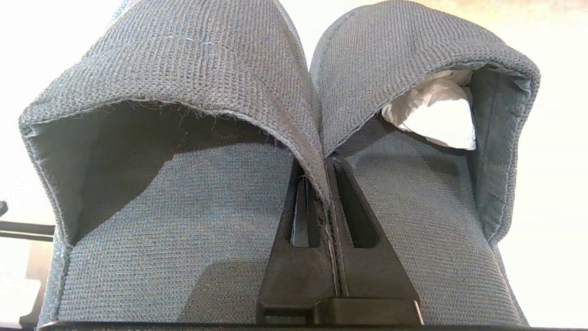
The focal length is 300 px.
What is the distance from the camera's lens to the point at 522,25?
549 millimetres

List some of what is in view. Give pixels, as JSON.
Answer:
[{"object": "slippers", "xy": [183, 207]}]

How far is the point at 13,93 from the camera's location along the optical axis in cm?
53.4
